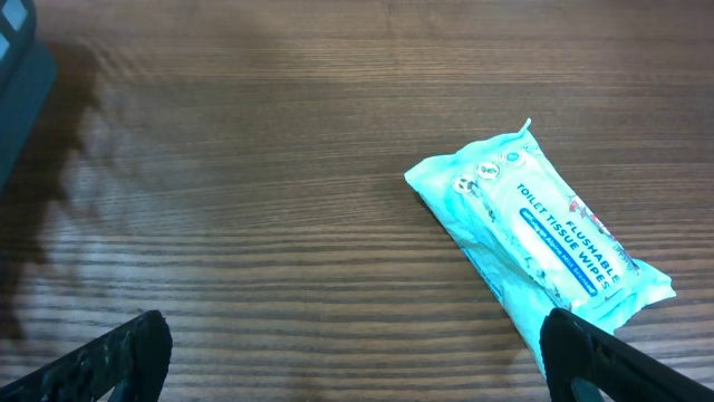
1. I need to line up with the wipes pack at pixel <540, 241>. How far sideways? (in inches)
4 right
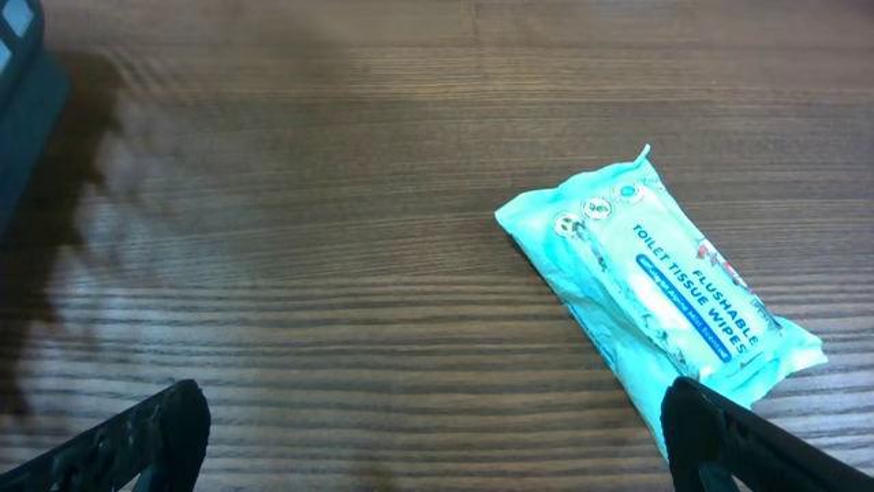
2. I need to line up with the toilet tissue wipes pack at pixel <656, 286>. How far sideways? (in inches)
3 right
